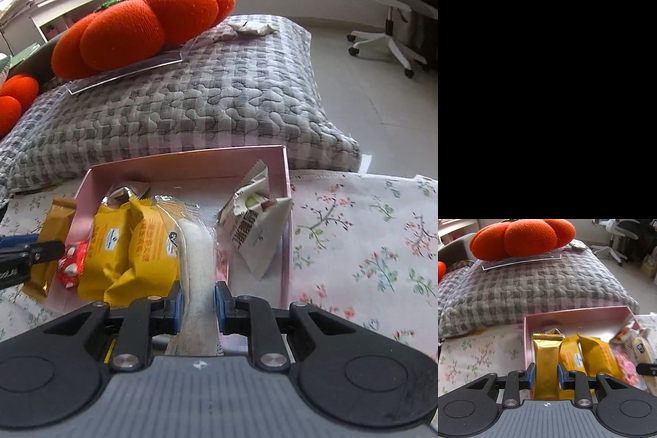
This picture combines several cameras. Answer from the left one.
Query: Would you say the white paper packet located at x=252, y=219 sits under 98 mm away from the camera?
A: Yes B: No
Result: B
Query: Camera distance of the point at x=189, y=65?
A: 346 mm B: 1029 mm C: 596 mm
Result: A
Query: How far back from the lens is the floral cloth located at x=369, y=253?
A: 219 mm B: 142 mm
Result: A
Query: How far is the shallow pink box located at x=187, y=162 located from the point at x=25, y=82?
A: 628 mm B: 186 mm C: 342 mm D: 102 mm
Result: A
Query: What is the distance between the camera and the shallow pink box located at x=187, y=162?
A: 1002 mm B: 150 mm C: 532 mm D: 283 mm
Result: D
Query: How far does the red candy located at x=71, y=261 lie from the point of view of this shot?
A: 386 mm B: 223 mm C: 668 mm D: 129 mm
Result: B
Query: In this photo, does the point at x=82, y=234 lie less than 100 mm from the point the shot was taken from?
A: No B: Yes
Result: A
